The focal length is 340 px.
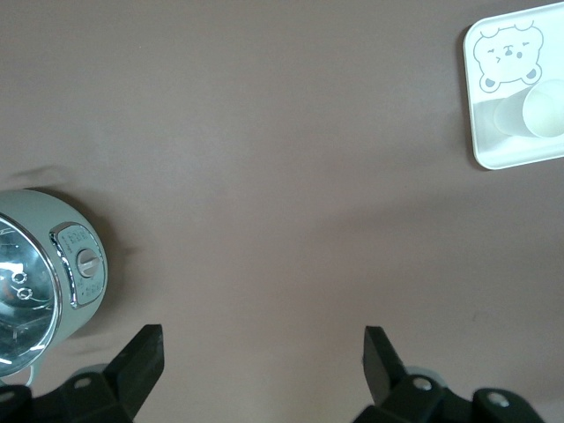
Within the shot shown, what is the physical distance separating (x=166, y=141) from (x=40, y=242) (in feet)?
0.723

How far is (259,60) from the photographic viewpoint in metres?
0.512

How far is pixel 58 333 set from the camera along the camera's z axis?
45.8 cm

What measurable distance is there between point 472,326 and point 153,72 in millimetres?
666

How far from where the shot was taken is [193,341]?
1.934 feet

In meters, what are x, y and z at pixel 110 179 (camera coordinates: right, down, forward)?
(-0.278, -0.058, 0.543)

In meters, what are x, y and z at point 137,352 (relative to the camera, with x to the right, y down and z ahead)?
(-0.055, 0.051, 0.127)

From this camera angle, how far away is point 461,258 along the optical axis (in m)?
0.562

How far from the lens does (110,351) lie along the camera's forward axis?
0.594m

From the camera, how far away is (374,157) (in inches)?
21.08

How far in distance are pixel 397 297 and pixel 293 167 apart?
0.917ft

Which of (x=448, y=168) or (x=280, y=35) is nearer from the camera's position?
(x=280, y=35)

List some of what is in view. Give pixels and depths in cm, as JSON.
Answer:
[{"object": "tray", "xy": [493, 154], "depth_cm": 53.0}, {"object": "cooker", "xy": [39, 269], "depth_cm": 47.1}]

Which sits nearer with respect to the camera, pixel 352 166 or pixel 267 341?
pixel 352 166

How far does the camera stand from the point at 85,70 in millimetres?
515

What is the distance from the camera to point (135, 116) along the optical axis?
1.727 feet

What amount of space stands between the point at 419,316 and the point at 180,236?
424 mm

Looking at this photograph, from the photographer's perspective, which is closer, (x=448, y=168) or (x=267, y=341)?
(x=448, y=168)
